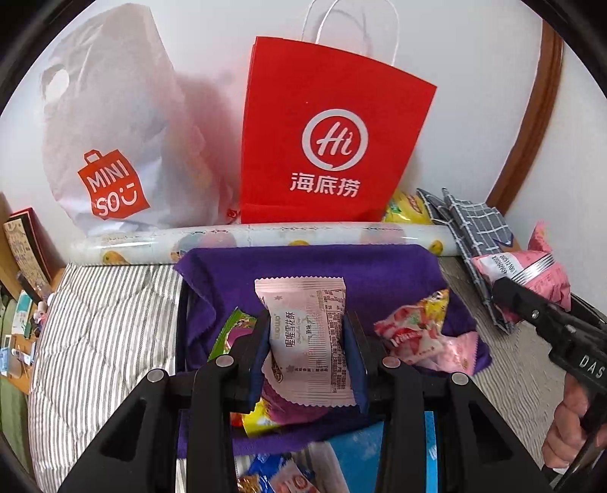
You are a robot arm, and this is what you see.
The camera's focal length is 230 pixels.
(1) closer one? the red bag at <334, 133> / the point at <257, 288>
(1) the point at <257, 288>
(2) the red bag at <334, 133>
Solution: 1
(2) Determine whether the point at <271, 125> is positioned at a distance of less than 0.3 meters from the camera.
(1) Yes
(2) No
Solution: 1
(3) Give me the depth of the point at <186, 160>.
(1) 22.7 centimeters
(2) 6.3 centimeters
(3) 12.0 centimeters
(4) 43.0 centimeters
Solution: 1
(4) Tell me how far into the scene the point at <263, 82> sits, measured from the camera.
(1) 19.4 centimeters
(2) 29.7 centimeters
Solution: 1
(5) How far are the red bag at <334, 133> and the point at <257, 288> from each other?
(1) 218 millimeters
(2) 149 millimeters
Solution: 1
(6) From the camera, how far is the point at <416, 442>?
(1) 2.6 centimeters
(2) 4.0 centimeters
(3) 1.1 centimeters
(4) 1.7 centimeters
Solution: 2
